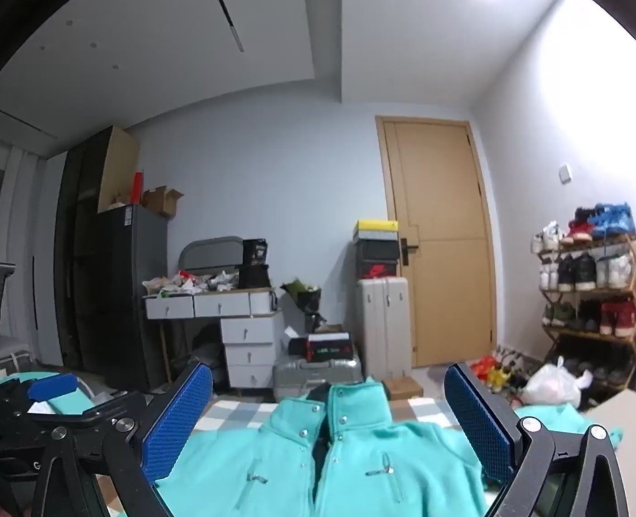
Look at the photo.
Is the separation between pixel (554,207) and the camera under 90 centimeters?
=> no
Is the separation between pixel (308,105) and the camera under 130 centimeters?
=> no
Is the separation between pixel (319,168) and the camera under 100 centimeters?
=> no
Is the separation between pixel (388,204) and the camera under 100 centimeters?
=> no
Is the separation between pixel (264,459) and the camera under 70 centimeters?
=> yes
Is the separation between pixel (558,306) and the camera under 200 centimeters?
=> yes
